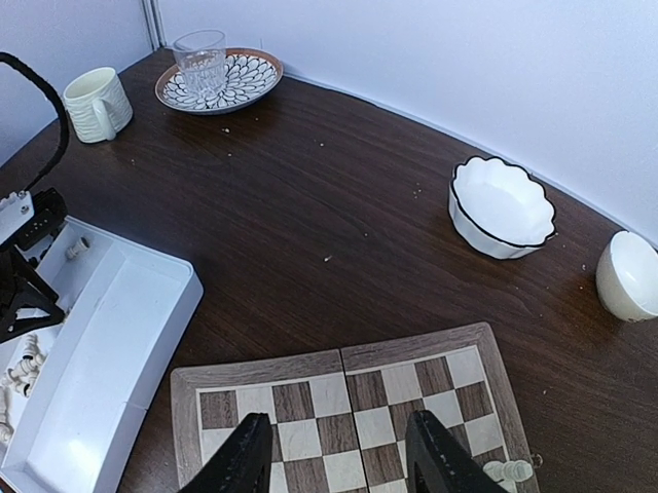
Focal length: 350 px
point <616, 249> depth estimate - 32.8cm
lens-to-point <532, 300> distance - 34.3cm
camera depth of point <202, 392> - 24.7cm
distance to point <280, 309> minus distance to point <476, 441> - 8.3cm
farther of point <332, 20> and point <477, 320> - point <332, 20>
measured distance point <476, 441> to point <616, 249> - 28.9cm
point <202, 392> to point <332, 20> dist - 52.8cm
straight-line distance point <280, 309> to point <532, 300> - 27.2cm
